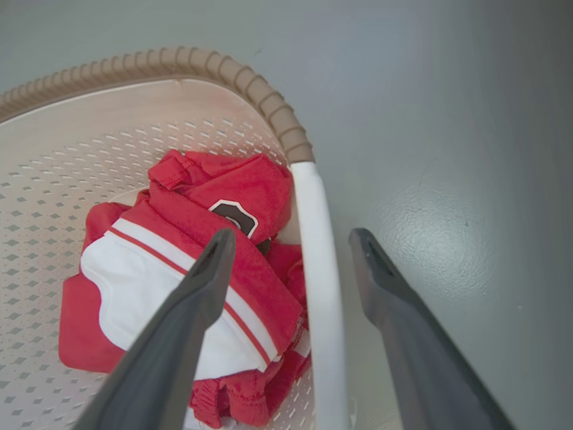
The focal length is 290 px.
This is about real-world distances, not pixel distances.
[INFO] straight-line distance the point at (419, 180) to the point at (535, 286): 9.7cm
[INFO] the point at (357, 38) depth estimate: 22.4cm
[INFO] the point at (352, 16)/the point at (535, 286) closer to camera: the point at (535, 286)
